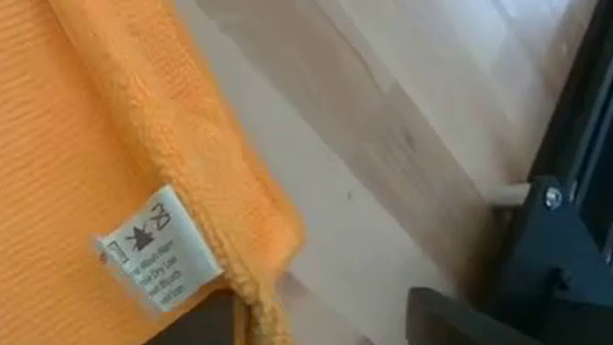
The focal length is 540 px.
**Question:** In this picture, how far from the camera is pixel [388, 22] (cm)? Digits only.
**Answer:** 21.2

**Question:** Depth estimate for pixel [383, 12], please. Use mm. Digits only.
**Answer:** 210

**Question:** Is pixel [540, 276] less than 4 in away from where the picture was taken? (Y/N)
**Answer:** N

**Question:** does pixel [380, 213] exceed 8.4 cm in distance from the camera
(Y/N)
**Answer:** Y

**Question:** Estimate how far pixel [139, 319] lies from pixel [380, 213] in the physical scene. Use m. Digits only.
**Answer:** 0.105

